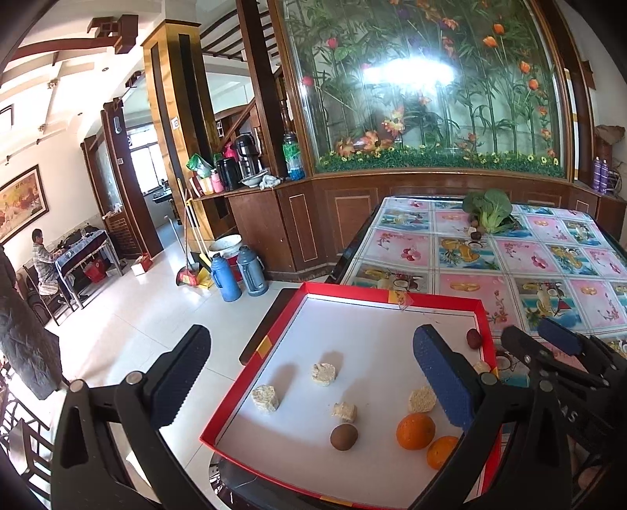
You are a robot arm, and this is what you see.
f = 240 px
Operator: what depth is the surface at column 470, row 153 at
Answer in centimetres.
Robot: I'd estimate 102.2 cm.
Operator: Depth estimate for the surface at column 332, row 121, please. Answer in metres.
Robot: The camera is 1.250 m from the surface at column 332, row 121.
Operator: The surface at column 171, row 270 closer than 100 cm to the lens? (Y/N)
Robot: N.
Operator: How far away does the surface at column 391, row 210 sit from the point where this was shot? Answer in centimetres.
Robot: About 60.7 cm from the camera.
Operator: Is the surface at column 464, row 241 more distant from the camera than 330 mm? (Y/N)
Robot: Y.
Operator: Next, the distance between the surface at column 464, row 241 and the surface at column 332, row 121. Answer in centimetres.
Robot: Just about 114.5 cm.
